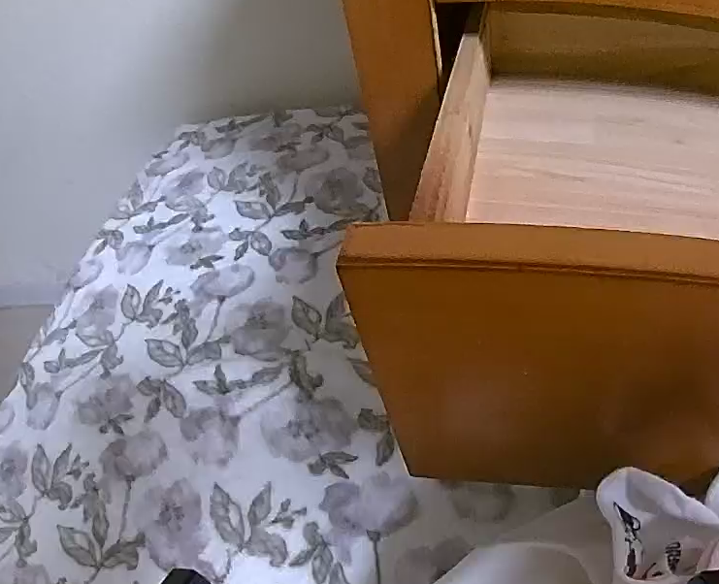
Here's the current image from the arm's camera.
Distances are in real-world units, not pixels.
The vector from the spot at pixel (277,295) to the spot at pixel (109,389) has a length of 0.184 m.
The difference in camera distance, the spot at pixel (522,388) minus the spot at pixel (528,281), is 0.040 m.
The camera sees the spot at pixel (547,98) at a depth of 0.389 m.
